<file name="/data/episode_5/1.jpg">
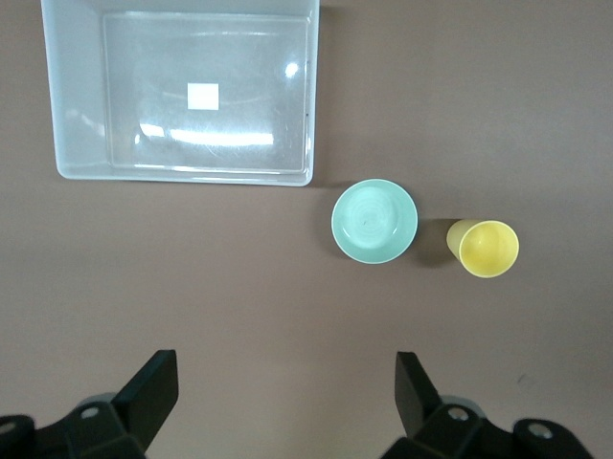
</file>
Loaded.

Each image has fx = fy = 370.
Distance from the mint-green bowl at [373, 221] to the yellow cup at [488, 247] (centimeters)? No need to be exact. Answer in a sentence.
A straight line from the yellow cup at [488, 247] to the mint-green bowl at [373, 221] would be 17 cm long.
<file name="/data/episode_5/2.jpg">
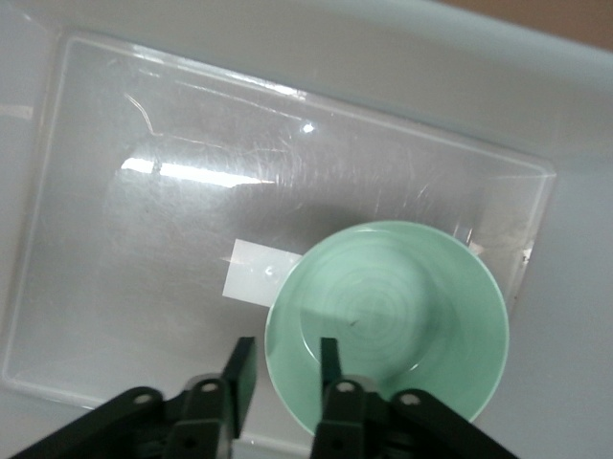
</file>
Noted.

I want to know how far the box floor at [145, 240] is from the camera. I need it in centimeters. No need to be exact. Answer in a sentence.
From the viewpoint of this photo, the box floor at [145, 240] is 22 cm away.
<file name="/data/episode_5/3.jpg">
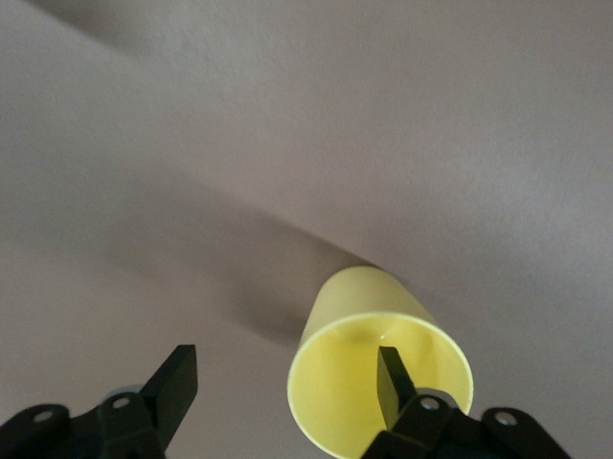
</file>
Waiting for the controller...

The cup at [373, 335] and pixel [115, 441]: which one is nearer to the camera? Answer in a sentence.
Comparing how far the cup at [373, 335] and pixel [115, 441] are from the camera, the nearer is pixel [115, 441].
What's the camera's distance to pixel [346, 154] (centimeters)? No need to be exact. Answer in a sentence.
Pixel [346, 154] is at a depth of 21 cm.
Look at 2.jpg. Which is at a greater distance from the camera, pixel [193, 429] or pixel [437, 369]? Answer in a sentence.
Comparing pixel [437, 369] and pixel [193, 429], the more distant object is pixel [437, 369].
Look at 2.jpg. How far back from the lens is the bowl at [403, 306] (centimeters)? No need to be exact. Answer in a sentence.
From where the picture was taken, the bowl at [403, 306] is about 23 cm away.
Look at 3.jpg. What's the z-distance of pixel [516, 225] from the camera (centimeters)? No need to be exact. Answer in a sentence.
Pixel [516, 225] sits 21 cm from the camera.
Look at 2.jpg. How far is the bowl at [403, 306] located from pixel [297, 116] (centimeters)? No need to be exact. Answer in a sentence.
distance from the bowl at [403, 306] to pixel [297, 116] is roughly 13 cm
